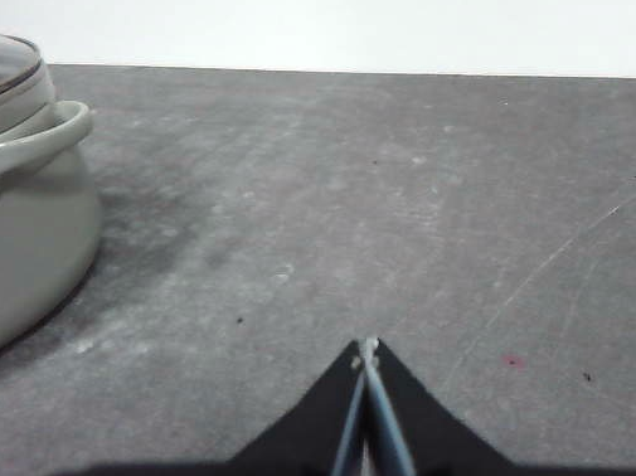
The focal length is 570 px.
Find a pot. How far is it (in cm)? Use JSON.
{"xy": [27, 203], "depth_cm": 29.9}
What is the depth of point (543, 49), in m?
0.710
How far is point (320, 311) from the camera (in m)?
0.344
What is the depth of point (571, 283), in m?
0.355
